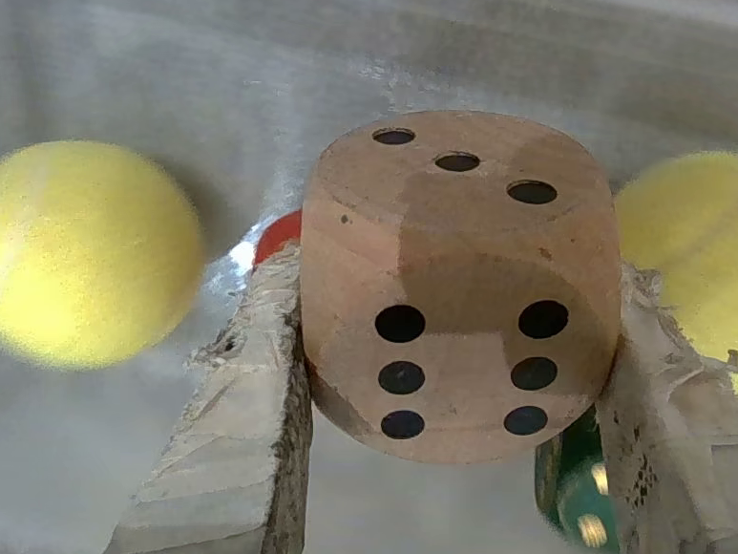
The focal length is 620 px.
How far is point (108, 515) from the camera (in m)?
0.292
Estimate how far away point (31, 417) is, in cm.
26.8
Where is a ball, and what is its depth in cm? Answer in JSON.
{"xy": [74, 251], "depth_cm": 15.5}
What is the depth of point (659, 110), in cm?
16.6
